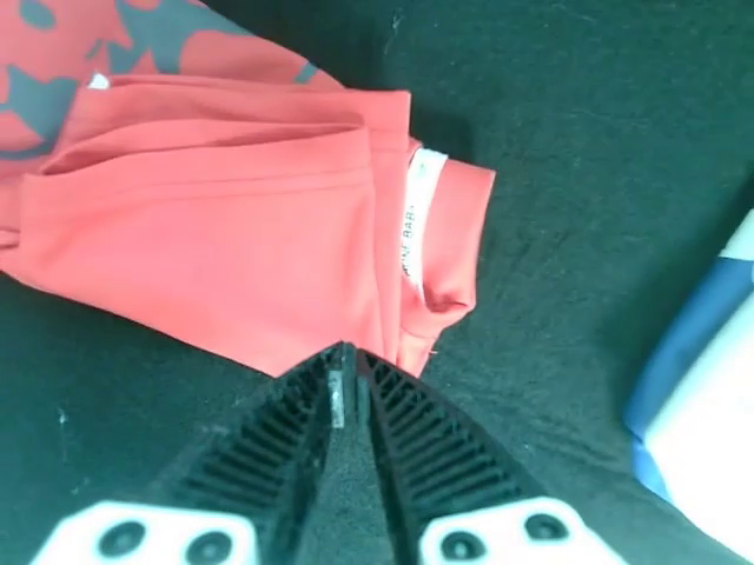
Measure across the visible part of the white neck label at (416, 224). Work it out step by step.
Physical span ≈ 4.4 cm
Edge pixels: (408, 279), (429, 150)
Apparent span = sqrt((429 - 408)^2 + (279 - 150)^2) = 131 px
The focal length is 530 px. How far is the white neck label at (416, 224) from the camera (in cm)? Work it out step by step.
Distance from the camera = focal length * physical span / apparent span = 530 * 4.4 / 131 = 17.8 cm
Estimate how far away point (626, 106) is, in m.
0.202
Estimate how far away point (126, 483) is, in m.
0.231
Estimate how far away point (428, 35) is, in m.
0.193
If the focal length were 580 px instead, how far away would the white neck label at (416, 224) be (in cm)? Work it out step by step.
Distance from the camera = focal length * physical span / apparent span = 580 * 4.4 / 131 = 19.5 cm
